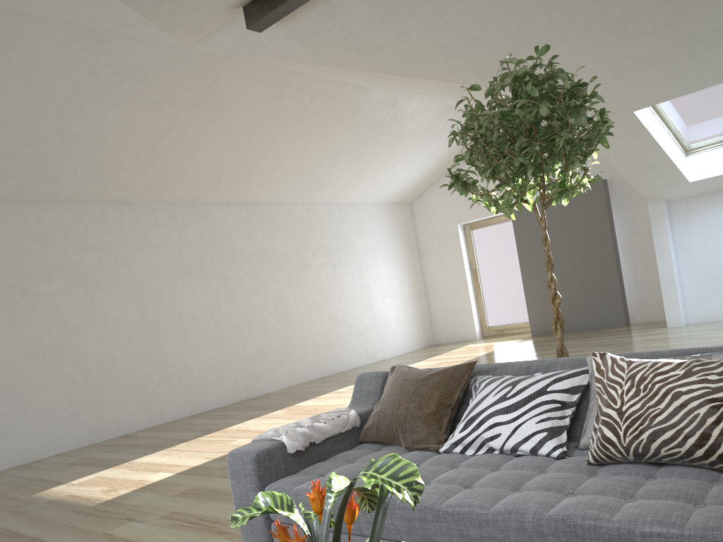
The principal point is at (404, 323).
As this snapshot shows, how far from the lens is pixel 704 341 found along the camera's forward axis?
22.0 ft

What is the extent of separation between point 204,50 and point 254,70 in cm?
76

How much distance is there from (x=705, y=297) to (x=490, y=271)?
4.04 meters

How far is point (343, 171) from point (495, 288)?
3.58 meters

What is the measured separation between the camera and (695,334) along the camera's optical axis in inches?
290

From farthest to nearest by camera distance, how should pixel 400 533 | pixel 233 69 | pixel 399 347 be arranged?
1. pixel 399 347
2. pixel 233 69
3. pixel 400 533

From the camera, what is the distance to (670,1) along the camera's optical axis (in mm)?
4951

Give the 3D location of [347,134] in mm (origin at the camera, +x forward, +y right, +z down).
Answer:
(8644, -798, -2602)

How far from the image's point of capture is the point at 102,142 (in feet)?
21.4

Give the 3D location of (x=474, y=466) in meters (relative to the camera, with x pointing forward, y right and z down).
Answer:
(2.21, 0.24, 0.51)

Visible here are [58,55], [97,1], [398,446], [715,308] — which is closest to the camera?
[398,446]

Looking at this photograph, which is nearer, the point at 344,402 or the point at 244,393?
the point at 344,402

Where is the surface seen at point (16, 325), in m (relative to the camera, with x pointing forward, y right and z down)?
(6.64, -4.12, 0.03)

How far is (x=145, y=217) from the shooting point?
25.9ft

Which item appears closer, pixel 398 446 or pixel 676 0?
pixel 398 446

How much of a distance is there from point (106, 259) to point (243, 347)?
2.17m

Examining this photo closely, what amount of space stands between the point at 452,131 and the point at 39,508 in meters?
3.94

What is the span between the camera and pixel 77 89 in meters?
5.74

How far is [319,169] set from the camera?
30.2ft

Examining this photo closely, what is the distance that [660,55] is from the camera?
557cm

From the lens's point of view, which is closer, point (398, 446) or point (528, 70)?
point (528, 70)

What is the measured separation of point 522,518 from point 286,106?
6.74 m

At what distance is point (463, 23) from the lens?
5.34 m
